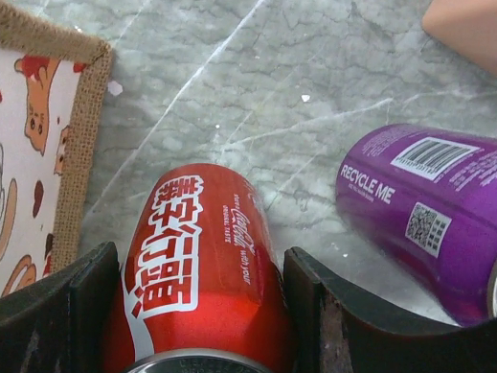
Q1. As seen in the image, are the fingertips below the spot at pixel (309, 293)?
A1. No.

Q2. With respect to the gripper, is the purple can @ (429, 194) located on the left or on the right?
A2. Right.

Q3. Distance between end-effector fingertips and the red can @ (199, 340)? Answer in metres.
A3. 0.056 m.

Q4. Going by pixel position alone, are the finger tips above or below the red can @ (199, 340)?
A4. Above.

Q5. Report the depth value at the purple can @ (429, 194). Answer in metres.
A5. 0.128 m.

